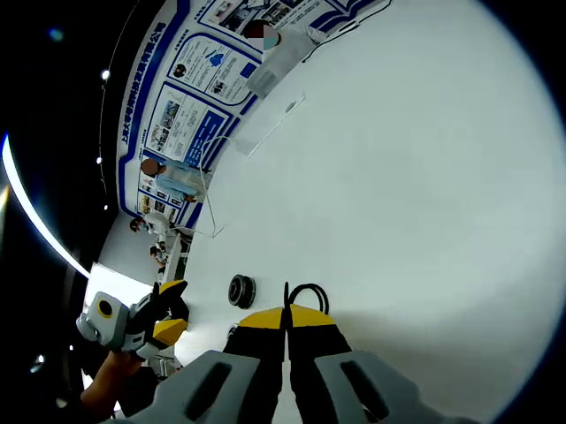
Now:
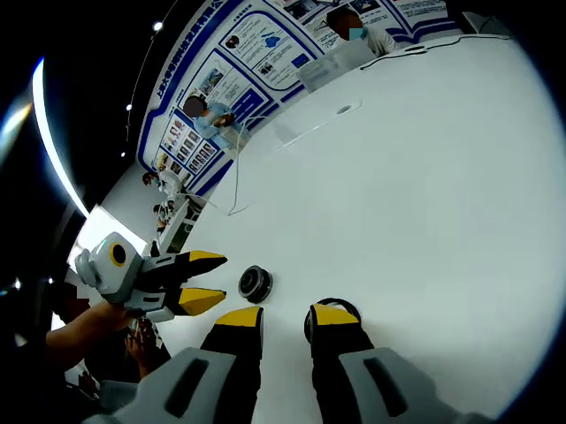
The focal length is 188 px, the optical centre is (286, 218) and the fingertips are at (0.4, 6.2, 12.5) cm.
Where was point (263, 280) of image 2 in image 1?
[245, 286]
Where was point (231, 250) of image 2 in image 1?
[219, 267]
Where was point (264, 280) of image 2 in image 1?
[247, 285]
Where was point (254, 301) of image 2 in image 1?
[244, 307]
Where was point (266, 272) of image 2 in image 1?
[248, 278]
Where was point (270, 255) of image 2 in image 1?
[249, 262]
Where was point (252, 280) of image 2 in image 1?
[236, 288]
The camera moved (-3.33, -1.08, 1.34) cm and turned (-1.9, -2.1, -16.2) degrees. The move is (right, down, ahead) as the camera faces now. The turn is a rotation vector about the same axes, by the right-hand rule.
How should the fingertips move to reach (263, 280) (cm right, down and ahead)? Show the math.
In image 1: (245, 286)
Lens distortion: too large to triangulate
Depth by eye ≈ 19.6 cm
Right of the camera ≈ -2.6 cm
Down from the camera ≈ 6.7 cm
From the fingertips = (right, down, depth) - fingertips = (-2.6, 6.7, 19.6) - (0.4, 6.2, 12.5) = (-3.0, 0.5, 7.1) cm
Would the fingertips close on that exact spot? no
